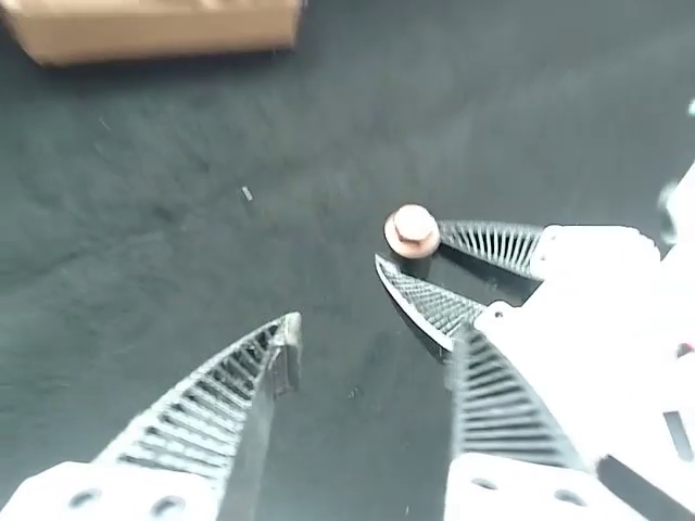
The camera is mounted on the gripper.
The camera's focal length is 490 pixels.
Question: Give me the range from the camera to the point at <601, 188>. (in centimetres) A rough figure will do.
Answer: 34

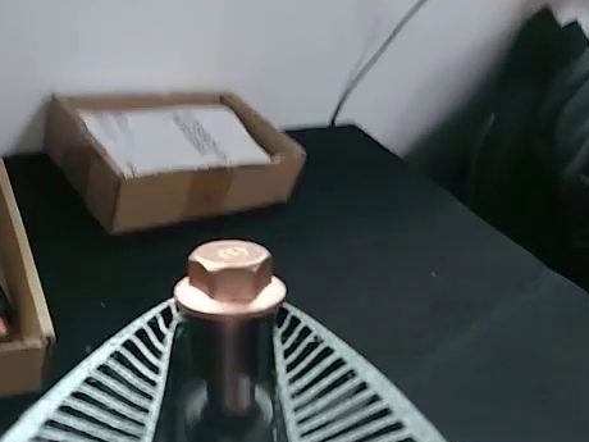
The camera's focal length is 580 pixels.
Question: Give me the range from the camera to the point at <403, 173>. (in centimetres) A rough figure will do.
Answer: 75

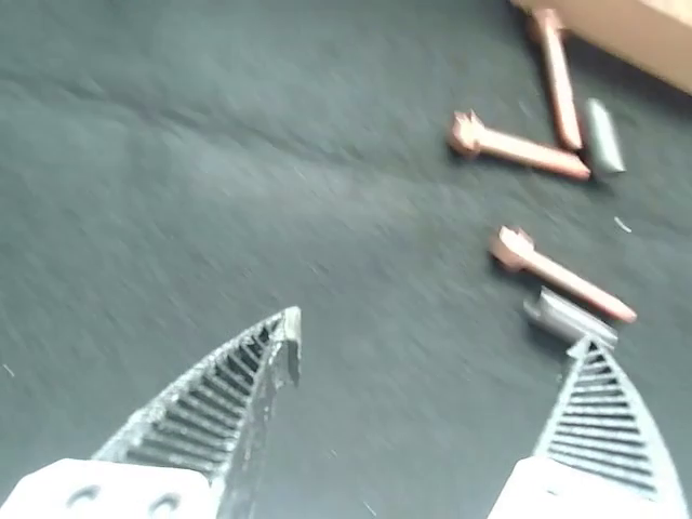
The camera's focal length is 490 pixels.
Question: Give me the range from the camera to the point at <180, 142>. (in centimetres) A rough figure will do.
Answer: 23

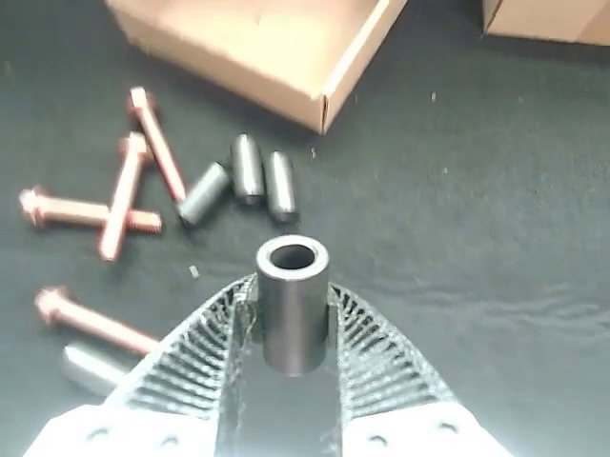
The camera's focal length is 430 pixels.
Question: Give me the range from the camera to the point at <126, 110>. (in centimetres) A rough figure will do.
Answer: 28

